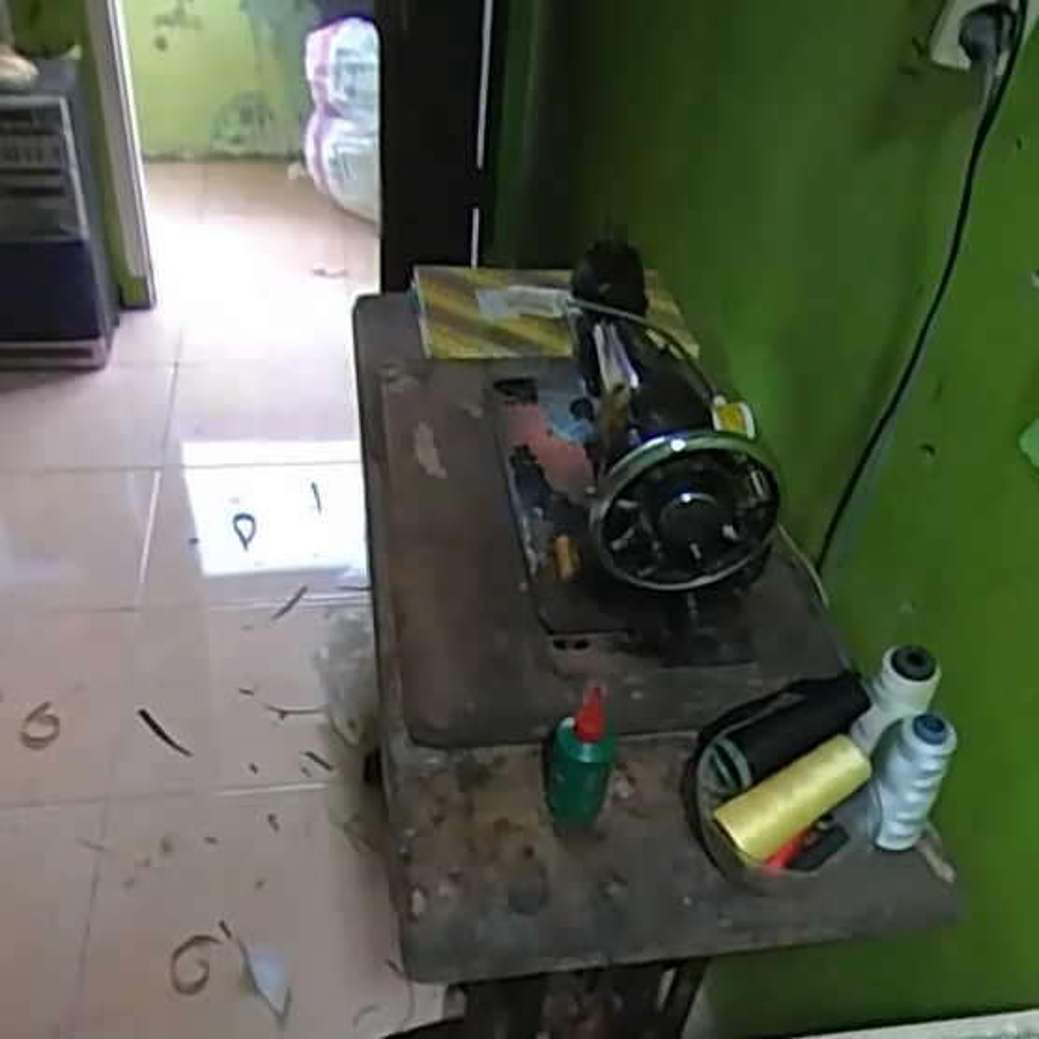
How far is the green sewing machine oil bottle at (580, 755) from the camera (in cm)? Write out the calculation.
Edges: (595, 685), (572, 826)
Actual size ≈ 10.0 cm
Apparent size = √((595 − 572)² + (826 − 685)²) = 143 px
Focal length ≈ 1110 px
Depth = focal length × actual size ÷ apparent size = 1110 × 10.0 ÷ 143 = 77.6 cm
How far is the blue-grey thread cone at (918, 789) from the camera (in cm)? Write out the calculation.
Edges: (931, 712), (879, 848)
Actual size ≈ 10.1 cm
Apparent size = √((931 − 879)² + (848 − 712)²) = 146 px
Depth = focal length × actual size ÷ apparent size = 1110 × 10.1 ÷ 146 = 76.8 cm
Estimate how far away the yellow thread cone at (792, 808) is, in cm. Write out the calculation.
Edges: (731, 844), (865, 754)
Actual size ≈ 11.0 cm
Apparent size = √((865 − 731)² + (844 − 754)²) = 161 px
Depth = focal length × actual size ÷ apparent size = 1110 × 11.0 ÷ 161 = 75.8 cm
